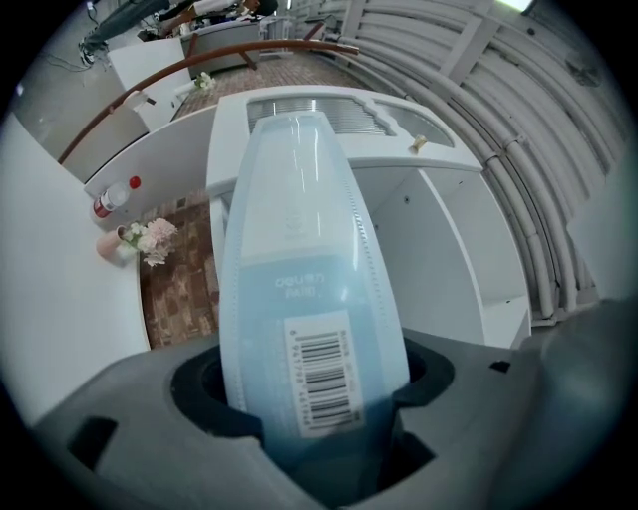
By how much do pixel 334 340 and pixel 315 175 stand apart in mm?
94

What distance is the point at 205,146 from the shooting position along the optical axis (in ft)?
0.941

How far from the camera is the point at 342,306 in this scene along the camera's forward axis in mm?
62

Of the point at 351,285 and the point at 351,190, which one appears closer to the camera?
the point at 351,285

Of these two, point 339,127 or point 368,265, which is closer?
point 368,265

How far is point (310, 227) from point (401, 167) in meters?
0.231

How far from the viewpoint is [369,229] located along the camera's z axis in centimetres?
7.6

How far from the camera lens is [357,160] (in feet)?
0.571

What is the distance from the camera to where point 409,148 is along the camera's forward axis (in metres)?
0.197

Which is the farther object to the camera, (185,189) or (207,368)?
(185,189)

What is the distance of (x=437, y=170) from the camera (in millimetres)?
237

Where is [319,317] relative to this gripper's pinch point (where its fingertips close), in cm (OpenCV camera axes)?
(-0.8, -2.7, -5.0)

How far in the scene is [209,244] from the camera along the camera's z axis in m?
0.433

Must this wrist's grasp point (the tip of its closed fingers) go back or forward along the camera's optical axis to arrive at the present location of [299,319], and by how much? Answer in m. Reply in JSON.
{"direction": "back", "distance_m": 0.050}

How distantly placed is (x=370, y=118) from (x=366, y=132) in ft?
0.257

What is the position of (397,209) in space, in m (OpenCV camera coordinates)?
(0.164, -0.093, 0.288)

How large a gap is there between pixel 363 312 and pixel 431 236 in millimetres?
250

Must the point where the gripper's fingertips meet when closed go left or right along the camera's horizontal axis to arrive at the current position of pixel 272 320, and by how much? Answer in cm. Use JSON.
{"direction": "left", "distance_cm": 2.8}

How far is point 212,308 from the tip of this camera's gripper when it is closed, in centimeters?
43.9

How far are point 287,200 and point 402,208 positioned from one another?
273 mm

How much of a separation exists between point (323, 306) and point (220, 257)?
0.126 metres

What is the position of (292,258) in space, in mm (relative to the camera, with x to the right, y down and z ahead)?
(-12, 2, 70)

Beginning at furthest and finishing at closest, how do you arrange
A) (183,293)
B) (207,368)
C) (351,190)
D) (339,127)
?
(183,293)
(339,127)
(351,190)
(207,368)

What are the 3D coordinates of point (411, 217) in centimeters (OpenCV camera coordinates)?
(17.8, -7.0, 25.9)

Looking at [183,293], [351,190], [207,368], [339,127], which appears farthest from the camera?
[183,293]

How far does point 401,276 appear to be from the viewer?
1.089 ft

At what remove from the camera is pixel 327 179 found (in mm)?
89
